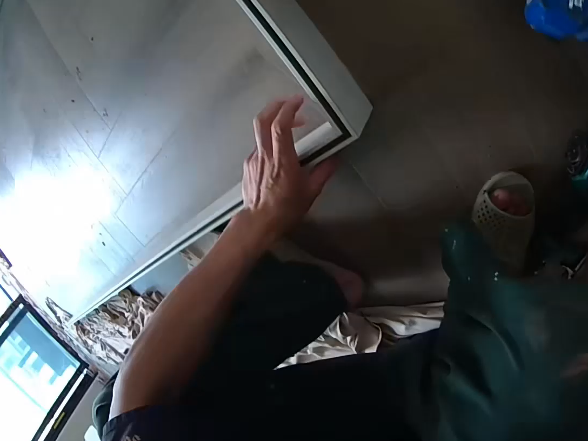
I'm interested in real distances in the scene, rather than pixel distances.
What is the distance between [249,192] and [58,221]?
106.2cm

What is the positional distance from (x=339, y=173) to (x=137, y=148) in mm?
410

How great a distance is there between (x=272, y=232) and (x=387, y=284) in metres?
0.301

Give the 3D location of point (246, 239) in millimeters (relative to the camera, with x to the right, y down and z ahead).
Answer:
(-50, 20, 350)

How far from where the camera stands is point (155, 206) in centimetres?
69.2

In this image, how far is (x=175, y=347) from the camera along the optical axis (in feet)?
0.966

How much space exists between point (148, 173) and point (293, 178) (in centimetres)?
42.1

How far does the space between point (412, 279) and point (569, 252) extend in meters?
0.284

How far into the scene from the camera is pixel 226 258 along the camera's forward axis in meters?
0.342

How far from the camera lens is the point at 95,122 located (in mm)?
601

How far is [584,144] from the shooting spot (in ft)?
0.896

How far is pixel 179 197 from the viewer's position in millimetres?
646

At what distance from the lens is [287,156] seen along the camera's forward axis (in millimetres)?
339

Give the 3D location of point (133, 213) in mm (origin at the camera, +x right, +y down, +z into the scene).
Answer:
(-396, -9, 747)

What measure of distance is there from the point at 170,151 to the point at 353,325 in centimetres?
47.3

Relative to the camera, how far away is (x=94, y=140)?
63.7cm

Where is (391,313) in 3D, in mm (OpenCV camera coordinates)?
(182, 181, 597)

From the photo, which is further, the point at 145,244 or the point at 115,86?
the point at 145,244

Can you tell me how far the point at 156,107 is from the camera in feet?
1.712
